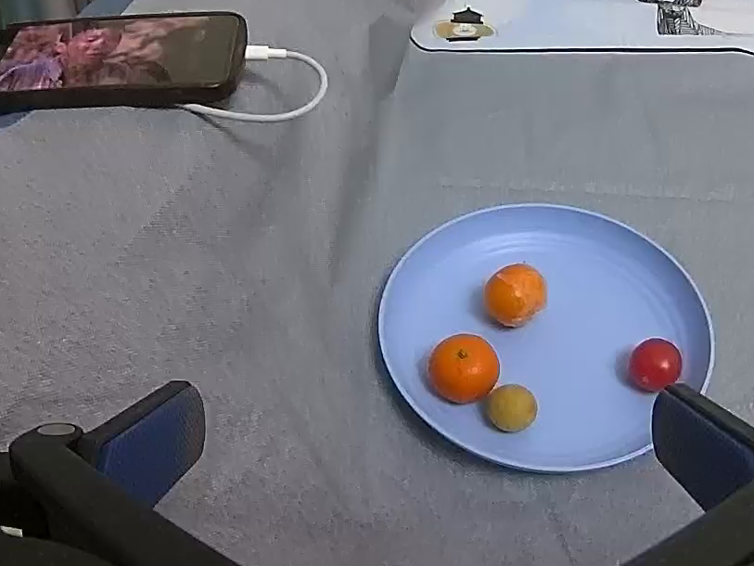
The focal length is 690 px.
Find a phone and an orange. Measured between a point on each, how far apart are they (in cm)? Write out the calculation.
Phone: at (172, 56), depth ≈ 34.0 cm
Orange: at (465, 362), depth ≈ 36.7 cm
Gap in the image plane ≈ 22.5 cm
Depth gap = 36.7 - 34.0 = 2.7 cm
Distance = √(gap in the image plane² + depth gap²) = √(22.5² + 2.7²) = 22.7 cm
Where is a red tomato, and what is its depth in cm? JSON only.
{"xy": [656, 357], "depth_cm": 37.4}
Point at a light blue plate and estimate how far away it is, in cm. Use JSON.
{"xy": [619, 290], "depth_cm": 43.2}
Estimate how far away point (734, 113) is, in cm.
58.8
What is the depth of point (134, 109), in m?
0.322
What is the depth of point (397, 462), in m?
0.341
